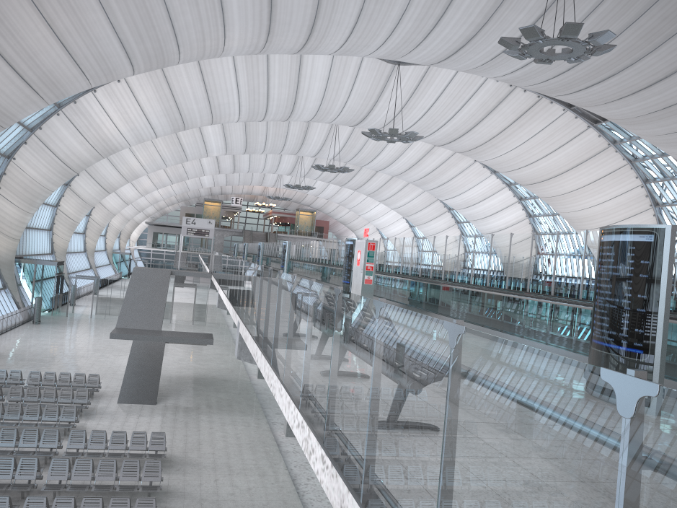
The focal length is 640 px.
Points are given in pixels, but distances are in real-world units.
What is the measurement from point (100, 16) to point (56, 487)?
17.4m

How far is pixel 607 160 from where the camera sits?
47628 mm

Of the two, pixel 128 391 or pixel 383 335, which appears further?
pixel 128 391

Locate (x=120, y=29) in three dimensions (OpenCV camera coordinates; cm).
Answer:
(-865, -887, 2516)

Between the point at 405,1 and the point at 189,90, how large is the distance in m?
19.4

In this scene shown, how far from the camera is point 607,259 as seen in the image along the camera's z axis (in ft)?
22.9

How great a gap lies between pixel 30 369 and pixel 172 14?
1681 centimetres

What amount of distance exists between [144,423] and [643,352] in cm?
1882

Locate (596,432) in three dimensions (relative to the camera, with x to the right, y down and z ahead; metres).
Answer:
(0.60, 0.42, 1.50)

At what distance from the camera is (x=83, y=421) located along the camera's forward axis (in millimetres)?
21500

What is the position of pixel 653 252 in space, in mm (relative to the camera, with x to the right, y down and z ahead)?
(3148, -18, 6431)

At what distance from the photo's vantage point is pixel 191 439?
20.6 metres

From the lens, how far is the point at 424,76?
141ft

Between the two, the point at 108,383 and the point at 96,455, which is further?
the point at 108,383

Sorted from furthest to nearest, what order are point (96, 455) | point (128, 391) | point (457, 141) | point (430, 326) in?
point (457, 141) → point (128, 391) → point (96, 455) → point (430, 326)

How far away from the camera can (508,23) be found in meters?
28.6

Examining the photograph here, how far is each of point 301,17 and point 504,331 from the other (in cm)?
2018

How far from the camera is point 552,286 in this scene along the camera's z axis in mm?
13001

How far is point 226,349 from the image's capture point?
39.5 metres

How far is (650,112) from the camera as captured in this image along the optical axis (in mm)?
34025

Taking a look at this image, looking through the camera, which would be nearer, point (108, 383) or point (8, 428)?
point (8, 428)

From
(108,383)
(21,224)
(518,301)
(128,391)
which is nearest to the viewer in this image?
(518,301)

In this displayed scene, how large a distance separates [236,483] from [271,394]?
1153 cm
